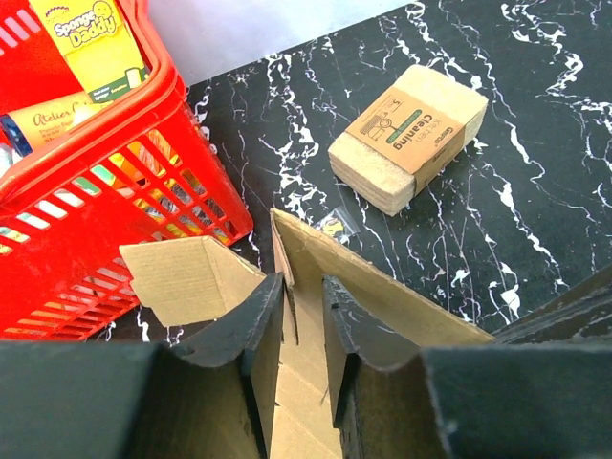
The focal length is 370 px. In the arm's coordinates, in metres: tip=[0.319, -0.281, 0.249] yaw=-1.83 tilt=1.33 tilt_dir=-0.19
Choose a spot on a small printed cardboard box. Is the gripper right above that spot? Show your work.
Small printed cardboard box: at (189, 279)
Going straight down, the gripper lands at: (309, 289)
Offset right in the image ≈ -0.089 m
Offset up in the image ≈ 0.026 m
Image right, in the arm's axes = (cos(yaw), sin(yaw)) = (cos(-1.83), sin(-1.83)) = (-0.256, -0.967)
Image up, in the arm's axes = (-sin(yaw), cos(yaw)) = (0.967, -0.256)
Move = offset right · image right + offset up · image up = -0.089 · (-0.256, -0.967) + 0.026 · (0.967, -0.256) = (0.048, 0.079) m
Goal = tip + move = (0.319, -0.281) + (0.048, 0.079) = (0.367, -0.202) m
Length of the move = √(0.048² + 0.079²) = 0.092 m
Lined up (within 0.02 m)? 0.092 ≥ 0.02, so no
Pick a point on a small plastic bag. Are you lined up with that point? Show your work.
Small plastic bag: at (338, 225)
Going straight down, the gripper lands at: (309, 289)
Offset right in the image ≈ -0.023 m (measured in the arm's xy plane; from this camera angle, the point appears right of the landing spot)
Offset up in the image ≈ 0.144 m
Image right, in the arm's axes = (cos(yaw), sin(yaw)) = (cos(-1.83), sin(-1.83)) = (-0.256, -0.967)
Image up, in the arm's axes = (-sin(yaw), cos(yaw)) = (0.967, -0.256)
Move = offset right · image right + offset up · image up = -0.023 · (-0.256, -0.967) + 0.144 · (0.967, -0.256) = (0.145, -0.015) m
Goal = tip + move = (0.319, -0.281) + (0.145, -0.015) = (0.464, -0.296) m
Length of the move = √(0.145² + (-0.015)²) = 0.146 m
Lined up (within 0.02 m)? 0.146 ≥ 0.02, so no
